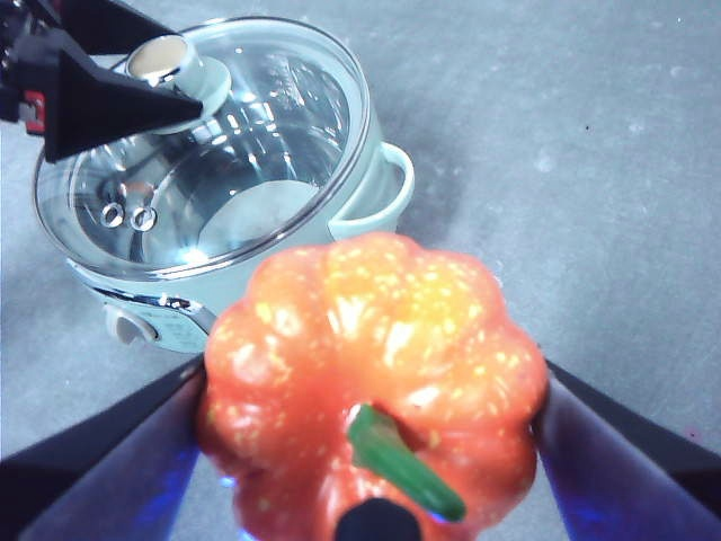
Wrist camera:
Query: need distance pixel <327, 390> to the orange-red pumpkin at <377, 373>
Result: roughly 0.4 inches
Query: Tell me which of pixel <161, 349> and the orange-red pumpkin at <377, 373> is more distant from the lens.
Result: pixel <161, 349>
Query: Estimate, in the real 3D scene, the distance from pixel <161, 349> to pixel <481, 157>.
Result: roughly 13.1 inches
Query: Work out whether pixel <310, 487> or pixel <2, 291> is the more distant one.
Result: pixel <2, 291>
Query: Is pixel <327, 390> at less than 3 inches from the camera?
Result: no
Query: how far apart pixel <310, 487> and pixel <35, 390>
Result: roughly 18.1 inches
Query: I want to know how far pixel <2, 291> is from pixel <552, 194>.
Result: roughly 20.9 inches
